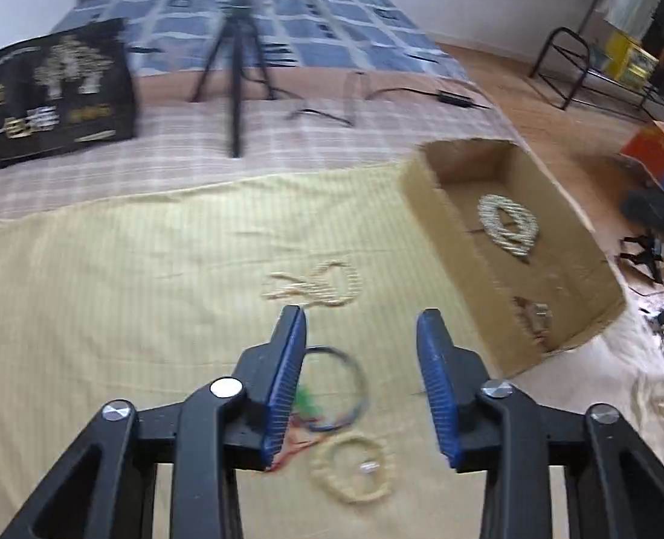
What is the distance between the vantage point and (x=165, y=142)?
1.314ft

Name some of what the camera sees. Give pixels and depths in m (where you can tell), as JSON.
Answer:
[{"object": "cream bead bracelet", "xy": [354, 468]}, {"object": "pale bead strand", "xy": [317, 287]}, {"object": "yellow striped cloth", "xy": [56, 325], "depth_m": 0.257}]

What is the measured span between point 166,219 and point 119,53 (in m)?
0.204

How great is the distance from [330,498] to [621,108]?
282.6 centimetres

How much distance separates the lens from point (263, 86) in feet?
1.634

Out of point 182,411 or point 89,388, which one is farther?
point 89,388

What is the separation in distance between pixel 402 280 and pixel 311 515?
8.87 inches

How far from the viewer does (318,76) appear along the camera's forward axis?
541mm

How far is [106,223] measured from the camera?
322 millimetres

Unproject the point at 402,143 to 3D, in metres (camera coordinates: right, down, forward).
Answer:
(0.095, -0.170, 0.478)

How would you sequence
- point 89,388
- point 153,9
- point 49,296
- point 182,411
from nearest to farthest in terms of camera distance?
point 182,411
point 89,388
point 49,296
point 153,9

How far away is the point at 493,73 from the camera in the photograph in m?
1.535

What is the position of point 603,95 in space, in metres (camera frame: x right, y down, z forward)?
(1.871, -1.148, 1.848)

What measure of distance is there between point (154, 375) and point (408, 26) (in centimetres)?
101.4

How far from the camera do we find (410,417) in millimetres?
281

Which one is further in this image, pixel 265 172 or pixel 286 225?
pixel 265 172

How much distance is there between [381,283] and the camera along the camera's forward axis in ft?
1.133

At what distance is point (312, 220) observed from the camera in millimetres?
373
